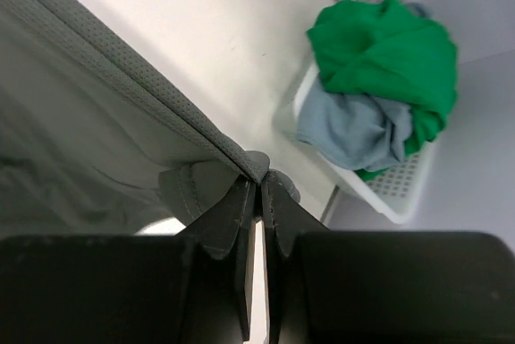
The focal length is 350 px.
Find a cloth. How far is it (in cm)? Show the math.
Location: (359, 131)
Edge pixels: (300, 115), (403, 144)
Size in the image = √((403 − 300)² + (144 − 115)²) = 107 px
Real size ≈ 11.9 cm
Distance = focal length × real size / size in the image = 350 × 11.9 / 107 = 38.9 cm
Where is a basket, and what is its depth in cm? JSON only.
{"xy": [392, 193], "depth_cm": 53.6}
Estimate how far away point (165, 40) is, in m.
0.434
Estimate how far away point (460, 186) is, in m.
0.481
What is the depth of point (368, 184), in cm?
56.9
